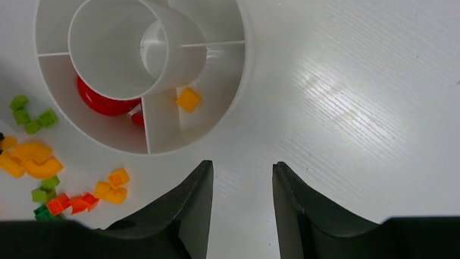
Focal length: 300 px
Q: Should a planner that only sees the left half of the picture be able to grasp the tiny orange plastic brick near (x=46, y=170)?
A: yes
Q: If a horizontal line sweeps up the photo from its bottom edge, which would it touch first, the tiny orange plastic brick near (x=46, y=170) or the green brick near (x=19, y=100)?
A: the tiny orange plastic brick
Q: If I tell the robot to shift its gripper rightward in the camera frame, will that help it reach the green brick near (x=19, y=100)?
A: no
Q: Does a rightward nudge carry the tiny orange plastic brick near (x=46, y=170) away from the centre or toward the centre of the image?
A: toward the centre
